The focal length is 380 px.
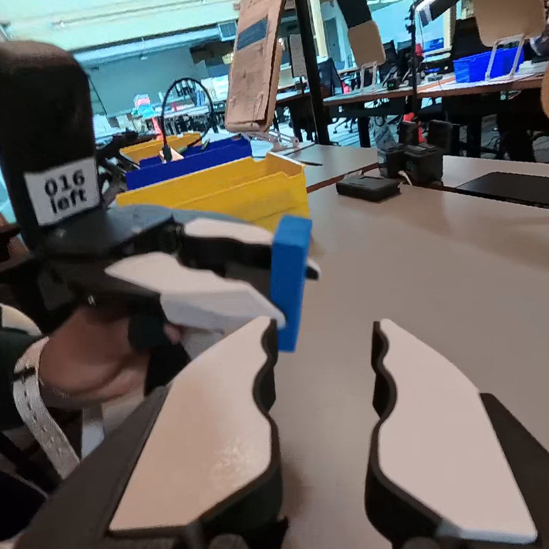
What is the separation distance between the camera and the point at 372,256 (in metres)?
0.49

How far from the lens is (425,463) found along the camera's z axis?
0.07m

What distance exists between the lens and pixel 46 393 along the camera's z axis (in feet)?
0.81

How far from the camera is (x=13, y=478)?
0.31 m

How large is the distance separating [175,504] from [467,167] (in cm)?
81.6

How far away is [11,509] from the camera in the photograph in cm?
29.7

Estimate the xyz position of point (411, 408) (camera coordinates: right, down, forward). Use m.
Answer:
(0.033, 0.032, 0.081)

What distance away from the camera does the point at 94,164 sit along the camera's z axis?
24.9 cm

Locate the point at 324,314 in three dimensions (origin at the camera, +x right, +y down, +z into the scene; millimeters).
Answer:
(56, 45, 395)

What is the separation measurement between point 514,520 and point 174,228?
22.2 centimetres

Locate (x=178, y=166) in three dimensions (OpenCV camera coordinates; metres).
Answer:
(-0.194, -0.221, 0.917)

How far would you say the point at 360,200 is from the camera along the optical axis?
72.0cm

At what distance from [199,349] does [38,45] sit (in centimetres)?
15.4

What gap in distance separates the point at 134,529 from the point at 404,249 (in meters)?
0.47

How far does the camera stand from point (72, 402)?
0.827 feet

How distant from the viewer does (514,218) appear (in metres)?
0.48
